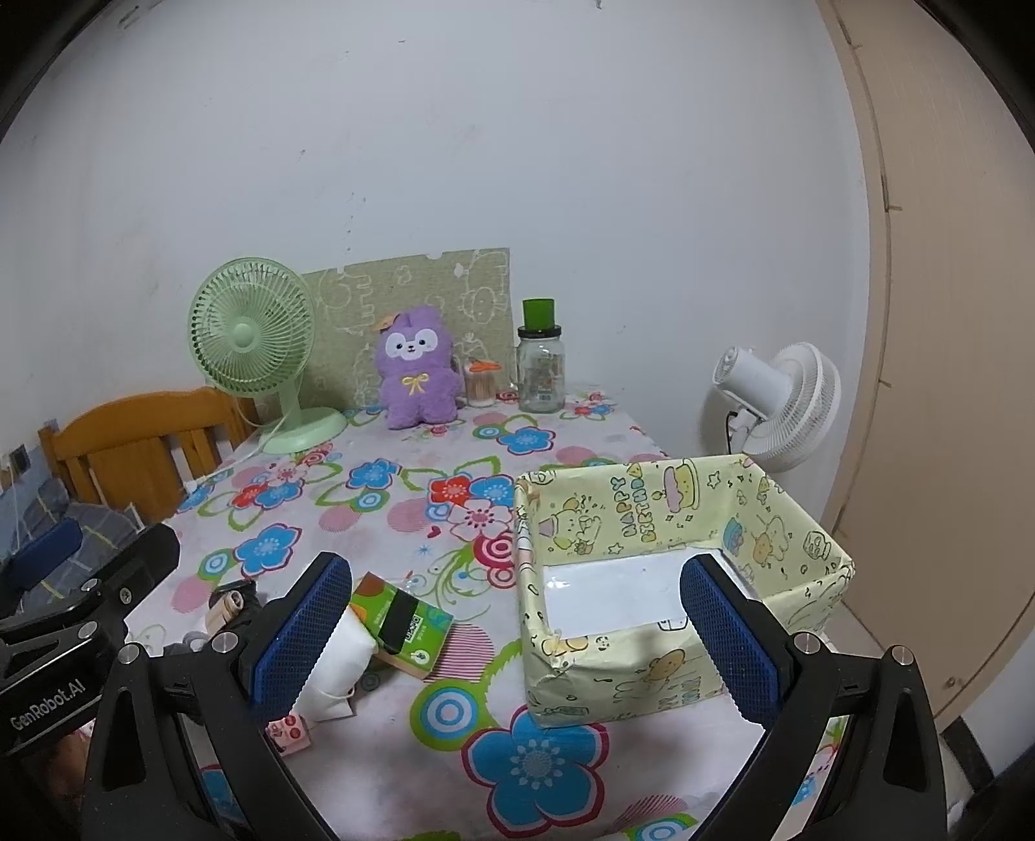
Prompt: Would it be wrong to deny that the white fan near (788, 398) is to the left of the purple plush toy, from the camera's perspective? Answer in JSON.
Response: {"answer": "no"}

Prompt: Suppose a bug flipped the camera feed horizontally. Would the green fan near (253, 319) then show up to the left or right of the white fan near (788, 398)? Answer in JSON.
Response: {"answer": "right"}

Prompt: To increase the gap between the green fan near (253, 319) and the purple plush toy by moving only the green fan near (253, 319), do I sweep it left or right in the image? Answer in JSON.
Response: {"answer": "left"}

